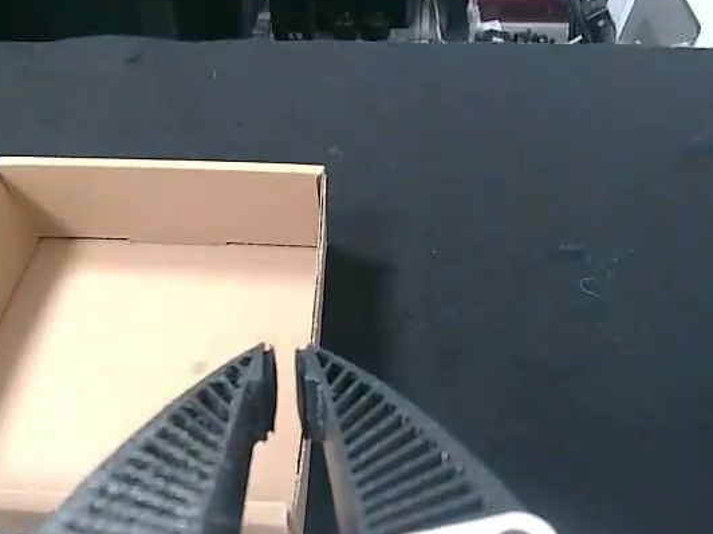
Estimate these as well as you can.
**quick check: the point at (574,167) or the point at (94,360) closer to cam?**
point at (94,360)

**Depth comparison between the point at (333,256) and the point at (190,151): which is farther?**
point at (190,151)

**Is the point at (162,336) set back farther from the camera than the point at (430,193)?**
No.

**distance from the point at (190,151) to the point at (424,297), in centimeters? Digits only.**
15.3

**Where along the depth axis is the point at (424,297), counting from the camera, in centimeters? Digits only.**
27.0

